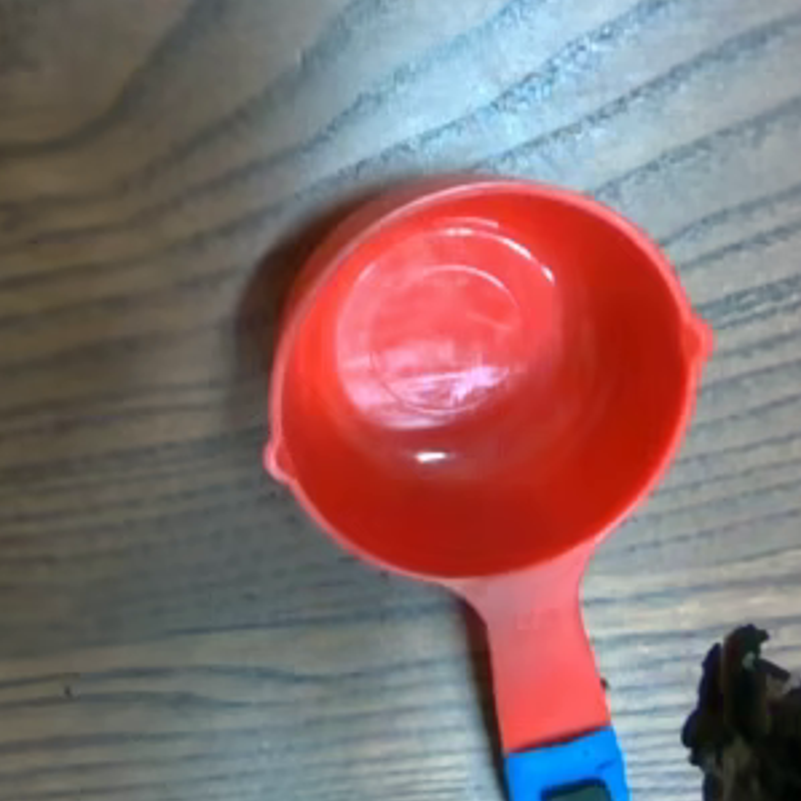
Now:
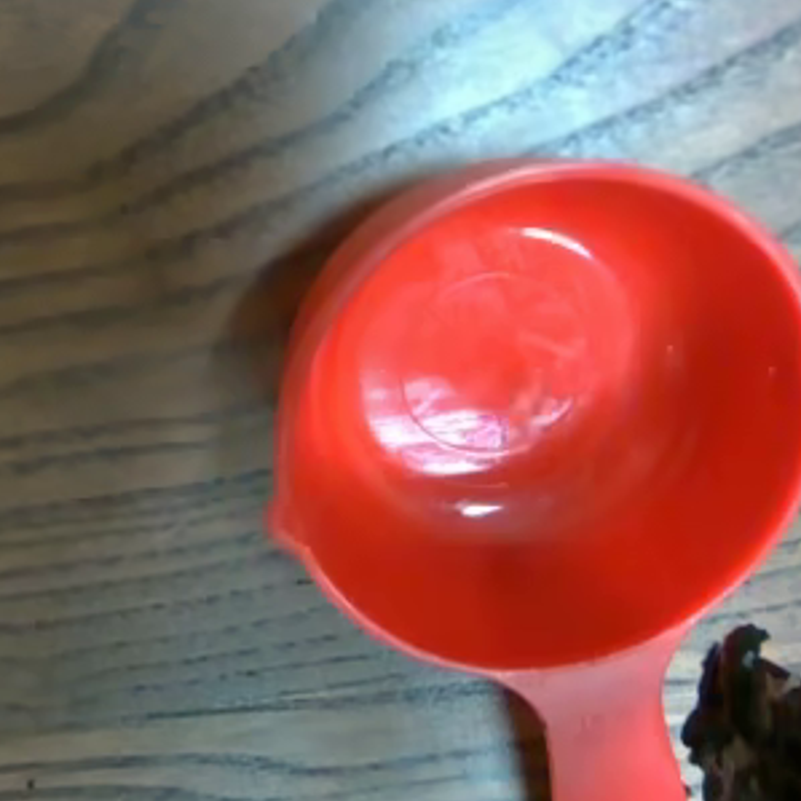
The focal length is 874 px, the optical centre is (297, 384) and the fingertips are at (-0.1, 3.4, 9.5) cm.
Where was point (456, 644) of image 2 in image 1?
[416, 561]
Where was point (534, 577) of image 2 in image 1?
[478, 508]
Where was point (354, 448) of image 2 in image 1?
[334, 409]
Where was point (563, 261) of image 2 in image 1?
[501, 255]
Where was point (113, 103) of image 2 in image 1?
[138, 128]
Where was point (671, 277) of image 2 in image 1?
[583, 269]
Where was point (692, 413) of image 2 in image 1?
[600, 379]
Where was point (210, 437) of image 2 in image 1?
[219, 399]
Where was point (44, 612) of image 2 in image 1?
[80, 546]
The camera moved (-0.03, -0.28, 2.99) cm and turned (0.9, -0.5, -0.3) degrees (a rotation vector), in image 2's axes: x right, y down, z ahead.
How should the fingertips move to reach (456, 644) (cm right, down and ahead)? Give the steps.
In image 1: (416, 561)
Lens distortion: small
Without the rotation = (416, 561) rotated by (-0.9, 0.5, 0.3) degrees = (423, 576)
Disparity in y = 576 - 644 = -68 px
Pixels from centre = 576 - 384 = 192 px
Depth = (focal length * move down - pixels from centre * move ahead) / disparity = (874 * (-0.28) - 192 * 2.99) / (-68) = (-244.72 - 574.08) / (-68) = -818.8 / (-68) = 12.0 cm
Right of the camera = (x - centre x) * depth / focal length = (456 - 297) * 12.0 / 874 = 2.2 cm
Down from the camera = (y - centre y) * depth / focal length = (644 - 384) * 12.0 / 874 = 3.6 cm
Offset = (right, down, depth) - fingertips = (2.2, 3.6, 12.0) - (-0.1, 3.4, 9.5) = (2.3, 0.2, 2.5) cm
Between the fingers? no
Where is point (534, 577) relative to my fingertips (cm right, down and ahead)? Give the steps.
In image 1: (478, 508)
Lens distortion: small
Without the rotation = (478, 508) rotated by (-0.9, 0.5, 0.3) degrees = (486, 523)
Disparity in y = 523 - 577 = -54 px
Pixels from centre = 523 - 384 = 139 px
Depth = (focal length * move down - pixels from centre * move ahead) / disparity = (874 * (-0.28) - 139 * 2.99) / (-54) = (-244.72 - 415.61) / (-54) = -660.33 / (-54) = 12.2 cm
Right of the camera = (x - centre x) * depth / focal length = (534 - 297) * 12.2 / 874 = 3.3 cm
Down from the camera = (y - centre y) * depth / focal length = (577 - 384) * 12.2 / 874 = 2.7 cm
Offset = (right, down, depth) - fingertips = (3.3, 2.7, 12.2) - (-0.1, 3.4, 9.5) = (3.4, -0.7, 2.7) cm
Between the fingers? no
